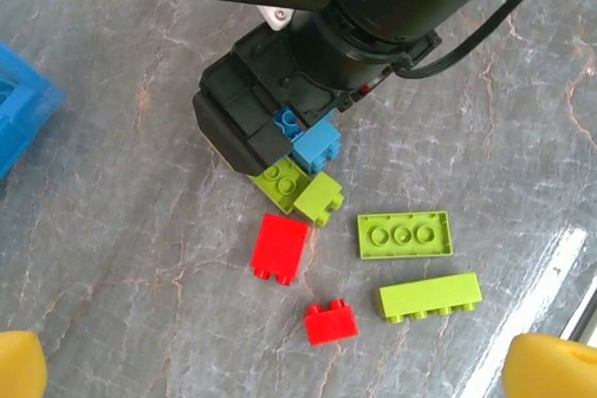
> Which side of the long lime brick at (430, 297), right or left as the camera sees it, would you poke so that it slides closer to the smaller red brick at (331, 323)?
right
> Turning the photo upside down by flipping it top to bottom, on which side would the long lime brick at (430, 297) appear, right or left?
right
